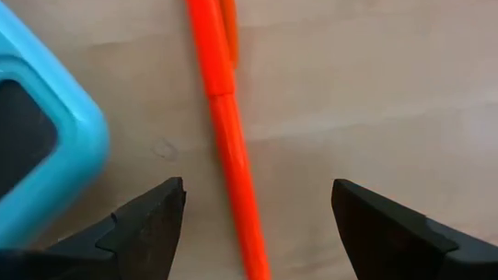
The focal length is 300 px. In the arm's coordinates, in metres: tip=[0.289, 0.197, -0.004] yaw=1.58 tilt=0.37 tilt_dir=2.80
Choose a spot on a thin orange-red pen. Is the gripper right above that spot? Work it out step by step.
Thin orange-red pen: pixel (211, 5)
Spot straight below the gripper: (258, 188)
Offset right in the image ≈ -0.019 m
Offset up in the image ≈ 0.069 m
Image right, in the arm's axes = (cos(yaw), sin(yaw)) = (cos(1.58), sin(1.58)) = (-0.009, 1.000)
Image up, in the arm's axes = (-sin(yaw), cos(yaw)) = (-1.000, -0.009)
Move = offset right · image right + offset up · image up = -0.019 · (-0.009, 1.000) + 0.069 · (-1.000, -0.009) = (-0.069, -0.020) m
New position = tip + move = (0.289, 0.197) + (-0.069, -0.020) = (0.220, 0.177) m
Distance to move = √((-0.069)² + (-0.020)²) = 0.072 m
Lined up (within 0.02 m)? 0.072 ≥ 0.02, so no
